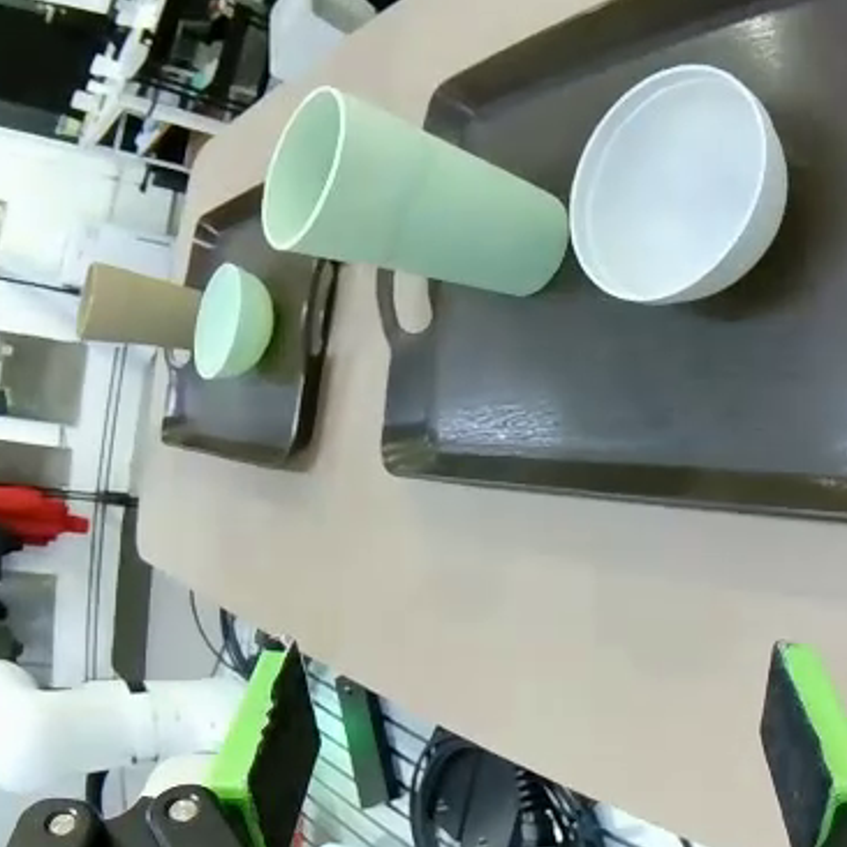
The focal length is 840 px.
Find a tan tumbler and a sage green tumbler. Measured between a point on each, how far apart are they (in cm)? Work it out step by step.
Tan tumbler: at (128, 306), depth: about 81.1 cm
Sage green tumbler: at (364, 188), depth: about 38.5 cm
Offset across the image: about 33.5 cm
Depth offset = 81.1 - 38.5 = 42.6 cm
Distance = sqrt(offset across the image^2 + depth offset^2) = sqrt(33.5^2 + 42.6^2) = 54.2 cm
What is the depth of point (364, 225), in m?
0.398
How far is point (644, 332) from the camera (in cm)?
43.6
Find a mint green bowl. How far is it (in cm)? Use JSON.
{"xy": [234, 315], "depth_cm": 72.5}
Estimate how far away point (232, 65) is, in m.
2.665
